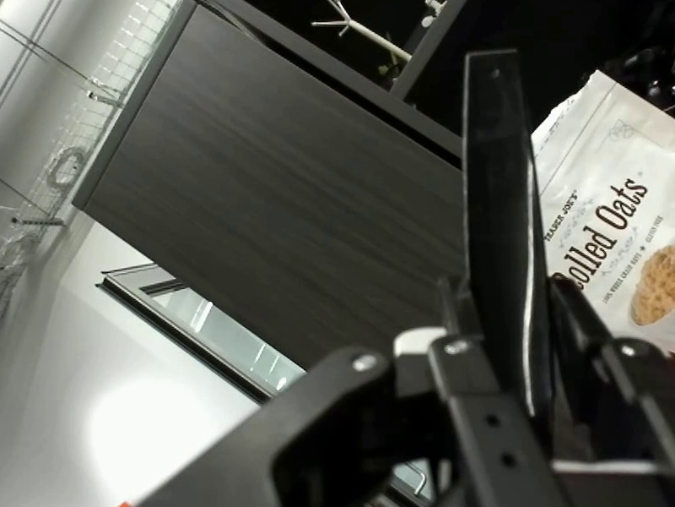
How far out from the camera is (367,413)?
112 mm

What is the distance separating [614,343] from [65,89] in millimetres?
3773

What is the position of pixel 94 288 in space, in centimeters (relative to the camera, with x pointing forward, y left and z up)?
(402.0, 149.2, -21.7)

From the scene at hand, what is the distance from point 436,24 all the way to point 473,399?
0.871 m

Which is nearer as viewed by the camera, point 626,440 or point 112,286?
point 626,440

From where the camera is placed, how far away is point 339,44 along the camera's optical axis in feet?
3.939

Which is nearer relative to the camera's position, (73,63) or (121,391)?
(73,63)

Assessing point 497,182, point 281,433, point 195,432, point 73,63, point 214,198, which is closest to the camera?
point 281,433

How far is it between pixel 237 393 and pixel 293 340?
303.2cm

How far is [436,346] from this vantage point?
125 mm

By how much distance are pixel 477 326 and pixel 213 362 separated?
386.1 centimetres

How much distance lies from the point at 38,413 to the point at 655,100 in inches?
165.37

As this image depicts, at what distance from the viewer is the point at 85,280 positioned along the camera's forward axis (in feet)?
13.220

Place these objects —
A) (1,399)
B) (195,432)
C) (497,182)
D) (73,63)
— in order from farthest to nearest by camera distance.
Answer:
(1,399), (195,432), (73,63), (497,182)

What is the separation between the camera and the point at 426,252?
34.50 inches

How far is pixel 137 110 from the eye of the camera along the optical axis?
1.052 meters

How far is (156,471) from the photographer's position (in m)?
3.965

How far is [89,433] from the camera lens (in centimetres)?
405.7

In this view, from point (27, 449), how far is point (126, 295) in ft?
3.943

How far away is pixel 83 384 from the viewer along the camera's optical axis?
4.056 meters

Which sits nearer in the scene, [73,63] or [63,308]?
[73,63]

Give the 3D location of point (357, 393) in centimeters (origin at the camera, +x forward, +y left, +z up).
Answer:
(10.9, -0.4, -2.4)

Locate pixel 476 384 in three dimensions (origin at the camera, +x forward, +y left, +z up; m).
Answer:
(0.106, -0.024, -0.023)
